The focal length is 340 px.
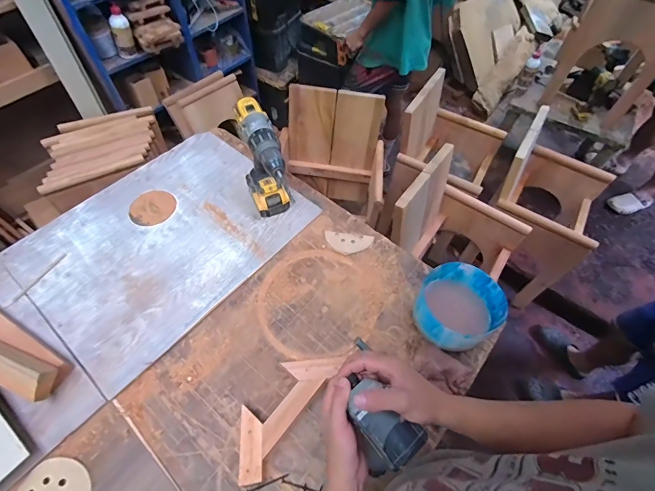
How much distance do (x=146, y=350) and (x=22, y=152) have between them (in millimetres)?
1812

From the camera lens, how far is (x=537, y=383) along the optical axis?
5.087 ft

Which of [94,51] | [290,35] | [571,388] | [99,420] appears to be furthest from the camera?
[290,35]

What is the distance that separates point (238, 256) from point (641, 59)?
8.315 ft

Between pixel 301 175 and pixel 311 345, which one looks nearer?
pixel 311 345

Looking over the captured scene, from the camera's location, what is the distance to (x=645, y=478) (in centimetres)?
23.0

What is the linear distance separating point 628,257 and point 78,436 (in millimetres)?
2834

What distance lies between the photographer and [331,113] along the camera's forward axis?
1.50 m

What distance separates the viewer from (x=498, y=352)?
1.66 meters

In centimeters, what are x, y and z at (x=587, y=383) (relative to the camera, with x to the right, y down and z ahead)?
(122.6, 65.0, 161.1)

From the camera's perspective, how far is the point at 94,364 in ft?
2.22

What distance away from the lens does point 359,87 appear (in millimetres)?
1773

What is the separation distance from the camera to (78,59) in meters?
1.46

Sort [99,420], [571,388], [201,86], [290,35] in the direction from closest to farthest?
1. [99,420]
2. [571,388]
3. [201,86]
4. [290,35]

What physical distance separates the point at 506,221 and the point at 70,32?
1.95 m

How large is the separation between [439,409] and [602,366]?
1.66m

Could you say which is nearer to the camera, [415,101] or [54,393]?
[54,393]

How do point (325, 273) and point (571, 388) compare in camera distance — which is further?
point (571, 388)

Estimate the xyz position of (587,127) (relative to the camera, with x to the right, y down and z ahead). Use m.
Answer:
(1.459, -0.665, 1.879)

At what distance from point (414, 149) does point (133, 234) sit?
1266mm

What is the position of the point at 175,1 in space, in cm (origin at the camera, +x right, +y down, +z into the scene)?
(-70.4, -113.0, 154.2)

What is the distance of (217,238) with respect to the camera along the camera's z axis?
0.84 meters

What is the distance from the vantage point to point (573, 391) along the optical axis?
1564mm
